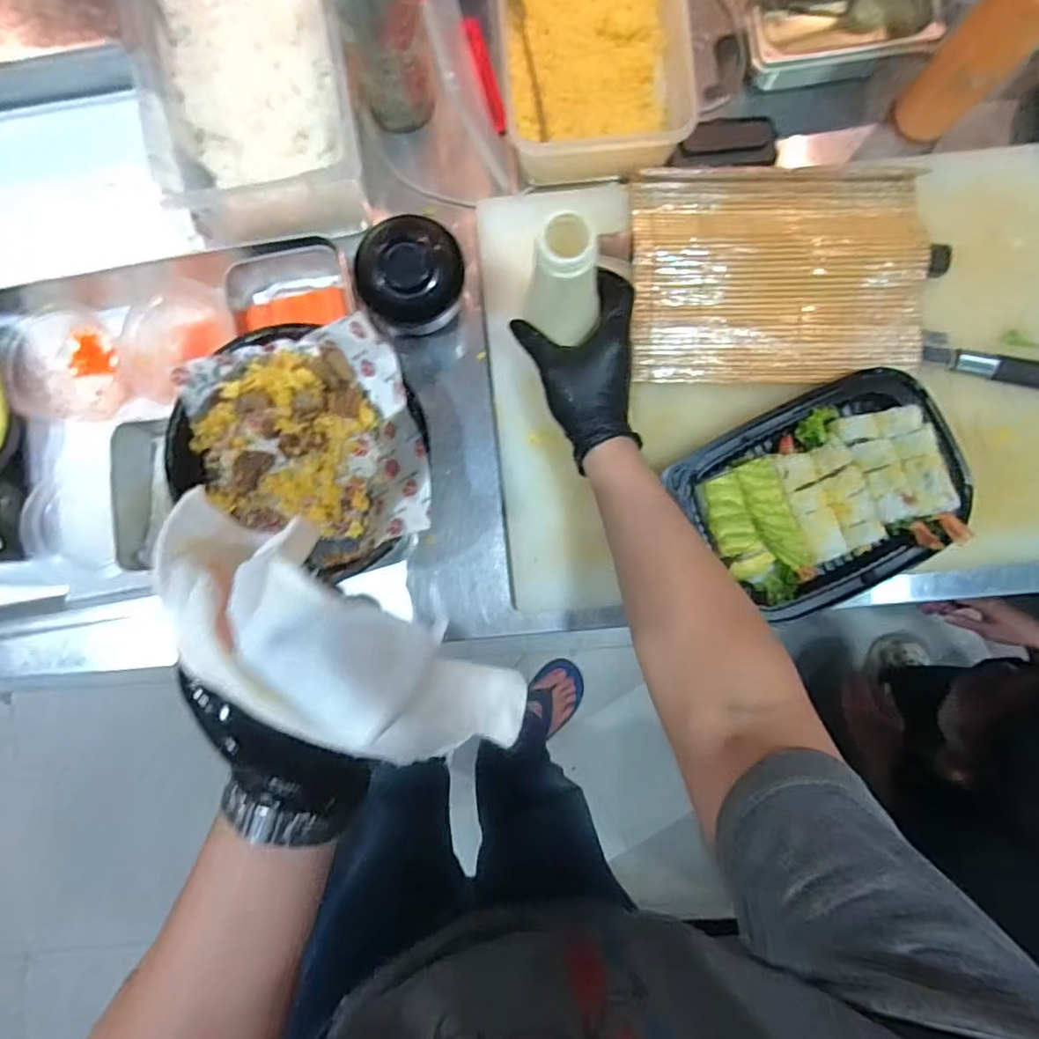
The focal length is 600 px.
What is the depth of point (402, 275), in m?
0.508
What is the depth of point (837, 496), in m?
0.534
